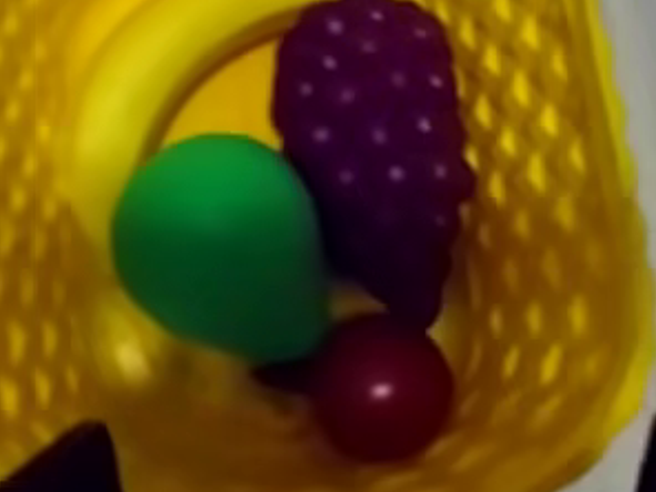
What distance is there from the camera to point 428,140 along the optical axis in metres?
0.261

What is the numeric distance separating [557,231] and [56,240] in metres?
0.144

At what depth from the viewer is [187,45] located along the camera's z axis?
10.62 inches

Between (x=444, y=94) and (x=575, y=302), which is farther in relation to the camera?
(x=444, y=94)

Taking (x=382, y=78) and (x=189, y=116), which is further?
(x=189, y=116)

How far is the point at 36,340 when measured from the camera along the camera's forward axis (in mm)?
216

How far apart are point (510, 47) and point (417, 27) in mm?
30

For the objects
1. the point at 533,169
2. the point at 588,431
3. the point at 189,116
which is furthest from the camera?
the point at 189,116

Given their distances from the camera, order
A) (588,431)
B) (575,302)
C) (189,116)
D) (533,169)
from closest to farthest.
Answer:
(588,431)
(575,302)
(533,169)
(189,116)

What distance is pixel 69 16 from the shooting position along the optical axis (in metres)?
0.266

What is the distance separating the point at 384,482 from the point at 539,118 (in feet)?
0.374

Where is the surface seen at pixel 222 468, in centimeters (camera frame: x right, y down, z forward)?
(-2.9, 5.9, 22.5)

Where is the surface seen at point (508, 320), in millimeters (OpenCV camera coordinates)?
(54, 22, 253)

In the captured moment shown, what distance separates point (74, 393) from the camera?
222 mm

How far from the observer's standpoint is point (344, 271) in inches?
10.58

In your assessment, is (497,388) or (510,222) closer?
(497,388)

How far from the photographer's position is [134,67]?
266 mm

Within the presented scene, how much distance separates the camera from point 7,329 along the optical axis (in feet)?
0.676

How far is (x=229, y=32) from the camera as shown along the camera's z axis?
273 mm

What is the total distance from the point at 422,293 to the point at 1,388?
0.414 feet

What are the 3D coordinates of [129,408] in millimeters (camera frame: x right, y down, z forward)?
(-56, 45, 234)

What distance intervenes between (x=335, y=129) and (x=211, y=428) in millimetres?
96

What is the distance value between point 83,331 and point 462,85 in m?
0.143
